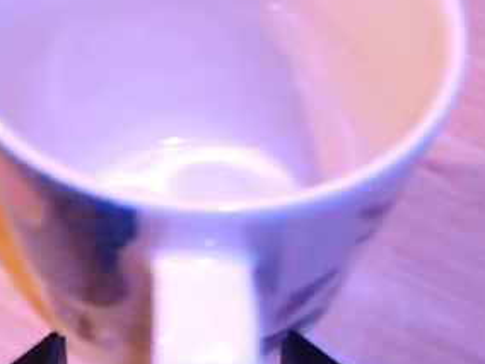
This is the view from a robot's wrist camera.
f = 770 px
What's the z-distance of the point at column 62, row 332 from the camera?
Close to 7.2 inches.
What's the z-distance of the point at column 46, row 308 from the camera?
Close to 7.3 inches.
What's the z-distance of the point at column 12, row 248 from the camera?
Close to 7.7 inches.
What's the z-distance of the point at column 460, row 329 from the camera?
Close to 7.7 inches.
